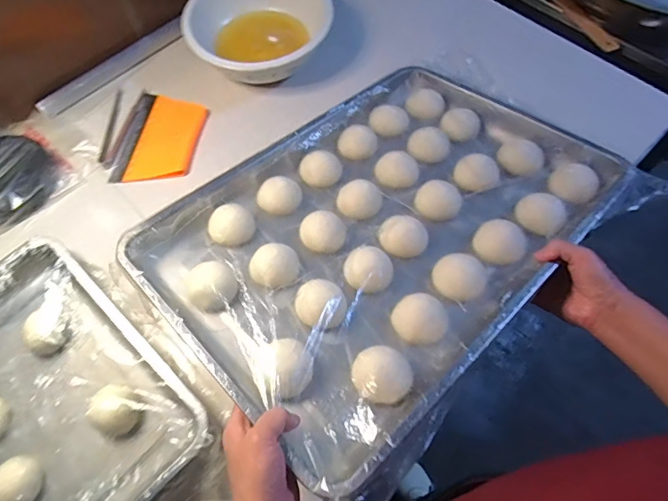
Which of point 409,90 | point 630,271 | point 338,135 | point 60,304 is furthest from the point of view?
point 630,271

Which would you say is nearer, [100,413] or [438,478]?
[100,413]

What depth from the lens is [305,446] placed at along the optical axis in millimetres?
421

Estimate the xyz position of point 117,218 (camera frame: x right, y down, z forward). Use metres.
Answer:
(-0.347, -0.051, 0.694)

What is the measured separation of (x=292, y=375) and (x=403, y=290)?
0.608 ft

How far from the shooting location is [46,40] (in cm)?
73.4

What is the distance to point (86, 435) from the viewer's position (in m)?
0.551

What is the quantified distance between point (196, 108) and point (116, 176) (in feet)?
0.598

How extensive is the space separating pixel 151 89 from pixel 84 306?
1.477ft

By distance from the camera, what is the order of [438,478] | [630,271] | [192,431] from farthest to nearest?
[630,271]
[438,478]
[192,431]

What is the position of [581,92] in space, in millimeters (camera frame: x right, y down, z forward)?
(502, -322, 946)

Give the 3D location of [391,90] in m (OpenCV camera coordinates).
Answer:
(0.100, -0.282, 0.795)

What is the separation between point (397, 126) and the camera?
725mm

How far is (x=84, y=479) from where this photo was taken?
543mm

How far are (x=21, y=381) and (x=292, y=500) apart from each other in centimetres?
41.8

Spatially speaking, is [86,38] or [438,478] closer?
[86,38]

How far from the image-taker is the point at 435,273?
567mm

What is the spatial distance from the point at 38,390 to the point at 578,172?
31.29 inches

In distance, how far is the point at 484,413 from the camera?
1422 millimetres

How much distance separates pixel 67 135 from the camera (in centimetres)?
75.5

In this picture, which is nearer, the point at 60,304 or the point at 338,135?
the point at 60,304

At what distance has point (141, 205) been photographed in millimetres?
704

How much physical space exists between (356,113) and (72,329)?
20.85 inches
